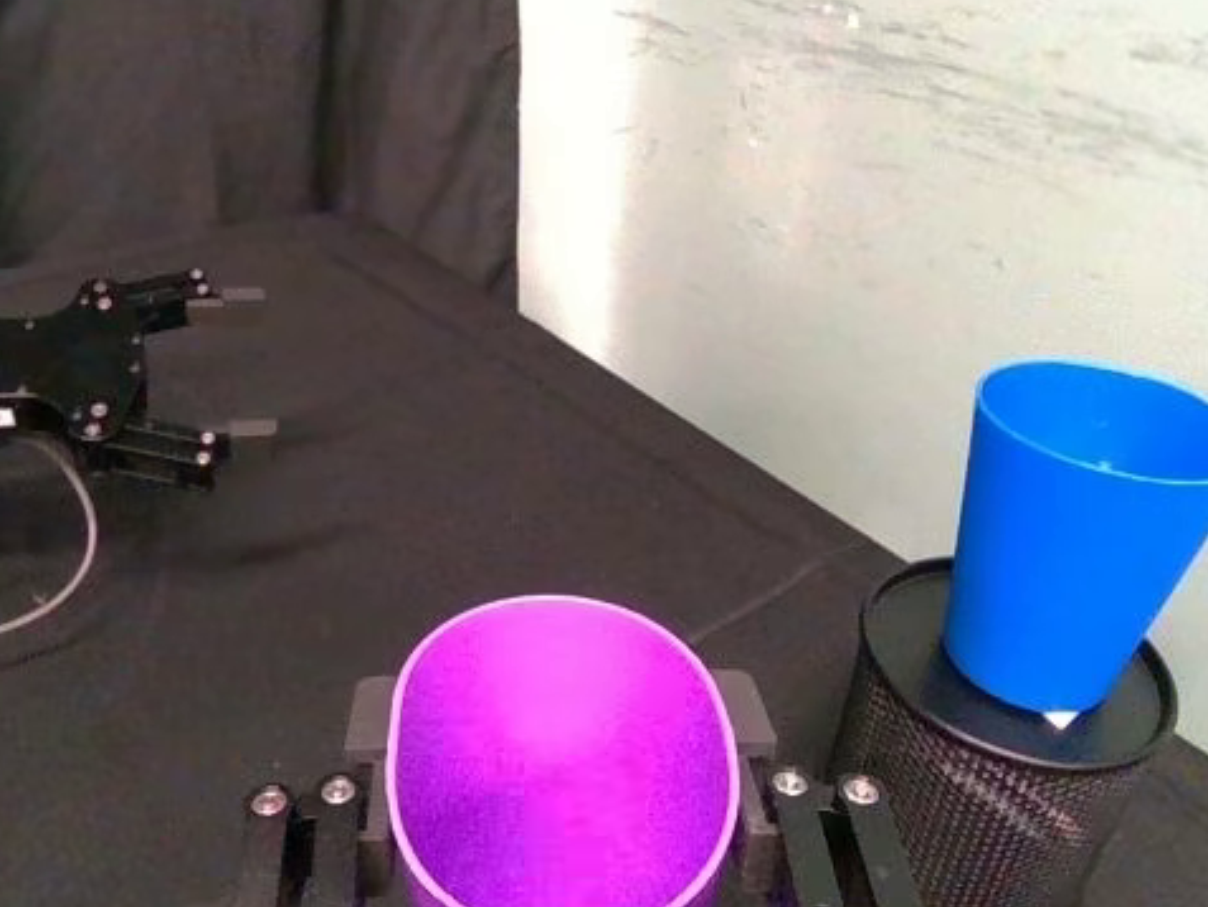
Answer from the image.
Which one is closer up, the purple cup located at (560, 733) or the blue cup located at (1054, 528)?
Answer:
the purple cup
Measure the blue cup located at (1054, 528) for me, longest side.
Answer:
3.7 inches
